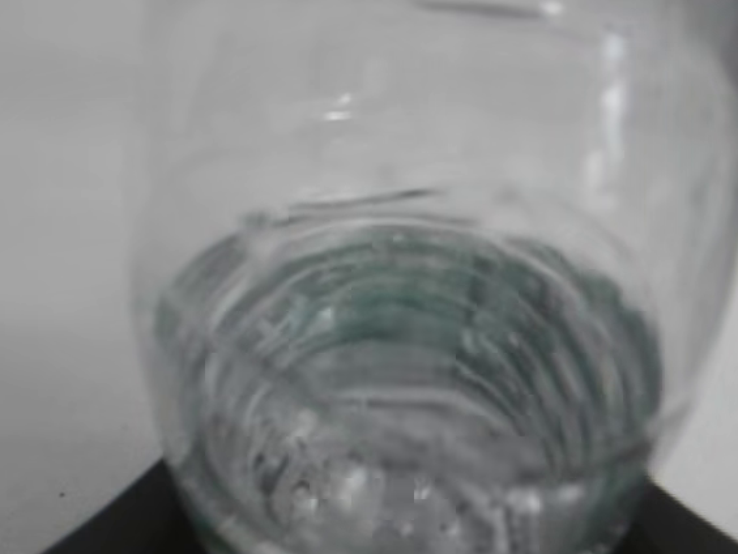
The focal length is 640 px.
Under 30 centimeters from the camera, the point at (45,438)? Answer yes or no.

Yes.

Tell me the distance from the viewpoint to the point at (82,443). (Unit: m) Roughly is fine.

Maybe 0.16 meters.

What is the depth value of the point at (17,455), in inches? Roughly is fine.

About 6 inches.

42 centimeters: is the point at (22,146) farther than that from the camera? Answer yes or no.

No.

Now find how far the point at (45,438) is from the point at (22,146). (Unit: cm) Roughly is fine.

About 14 centimeters.

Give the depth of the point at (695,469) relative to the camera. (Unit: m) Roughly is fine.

Roughly 0.16 meters from the viewpoint.

